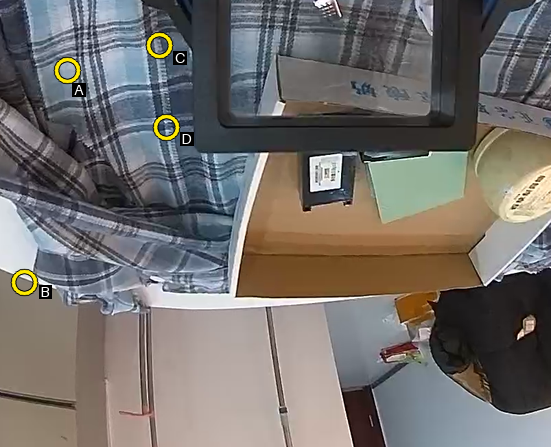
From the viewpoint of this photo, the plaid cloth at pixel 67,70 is 19 centimeters away.
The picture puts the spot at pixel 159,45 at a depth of 19 centimeters.
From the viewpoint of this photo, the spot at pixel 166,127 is 24 centimeters away.
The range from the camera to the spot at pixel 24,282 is 118 centimeters.
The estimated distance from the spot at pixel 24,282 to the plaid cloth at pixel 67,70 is 124 centimeters.
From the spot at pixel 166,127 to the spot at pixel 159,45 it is 6 centimeters.
